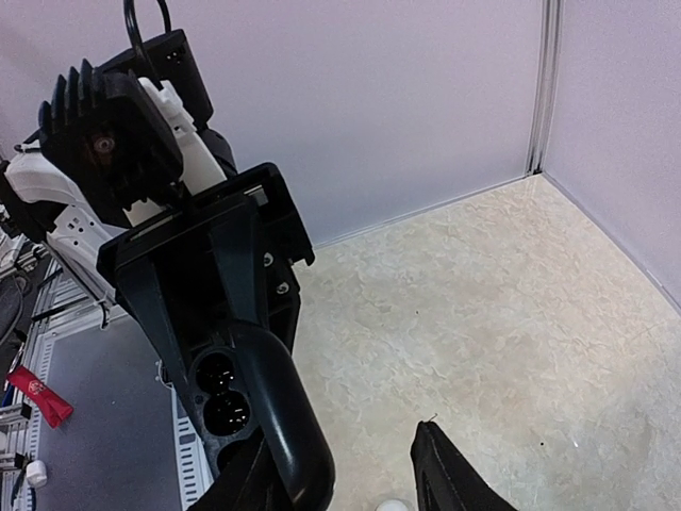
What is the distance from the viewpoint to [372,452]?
1.361ft

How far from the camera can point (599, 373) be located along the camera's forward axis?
1.363 feet

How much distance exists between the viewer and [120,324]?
0.63m

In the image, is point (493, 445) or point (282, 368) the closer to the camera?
point (282, 368)

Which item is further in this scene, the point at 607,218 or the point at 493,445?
the point at 607,218

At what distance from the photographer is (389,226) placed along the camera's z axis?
69.4cm

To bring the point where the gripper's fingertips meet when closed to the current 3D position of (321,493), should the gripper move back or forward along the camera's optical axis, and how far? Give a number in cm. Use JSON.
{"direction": "back", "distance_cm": 1.9}

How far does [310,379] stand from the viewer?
50.3 cm

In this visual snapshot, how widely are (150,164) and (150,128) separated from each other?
1.5 cm

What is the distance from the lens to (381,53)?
516 mm

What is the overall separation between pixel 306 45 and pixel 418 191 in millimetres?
376

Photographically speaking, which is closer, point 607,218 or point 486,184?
point 607,218

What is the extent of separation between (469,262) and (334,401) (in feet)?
1.06

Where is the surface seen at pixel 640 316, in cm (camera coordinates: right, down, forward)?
(49.2, 10.3, 45.3)

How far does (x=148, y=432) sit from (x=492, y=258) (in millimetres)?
642

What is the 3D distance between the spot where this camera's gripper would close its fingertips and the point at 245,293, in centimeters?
6.1

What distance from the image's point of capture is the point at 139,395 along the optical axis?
51.5 cm

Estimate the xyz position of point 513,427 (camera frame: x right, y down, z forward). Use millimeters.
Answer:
(223, 225, 400)

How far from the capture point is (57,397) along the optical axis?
51.3 cm

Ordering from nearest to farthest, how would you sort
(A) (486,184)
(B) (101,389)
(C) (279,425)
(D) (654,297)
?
(C) (279,425) < (D) (654,297) < (B) (101,389) < (A) (486,184)

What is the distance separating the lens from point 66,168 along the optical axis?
9.0cm

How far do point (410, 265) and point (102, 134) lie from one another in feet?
1.85

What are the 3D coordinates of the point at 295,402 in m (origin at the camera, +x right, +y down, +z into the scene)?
(-0.012, 0.038, 0.088)

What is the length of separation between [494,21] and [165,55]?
23.44 inches

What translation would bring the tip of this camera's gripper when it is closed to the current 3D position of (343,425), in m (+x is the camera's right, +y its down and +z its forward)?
(0.000, 0.175, 0.355)

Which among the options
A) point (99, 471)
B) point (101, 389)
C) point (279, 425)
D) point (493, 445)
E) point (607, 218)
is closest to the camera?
point (279, 425)

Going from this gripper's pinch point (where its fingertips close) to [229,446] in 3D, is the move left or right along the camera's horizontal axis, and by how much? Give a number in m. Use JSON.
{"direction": "left", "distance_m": 0.035}
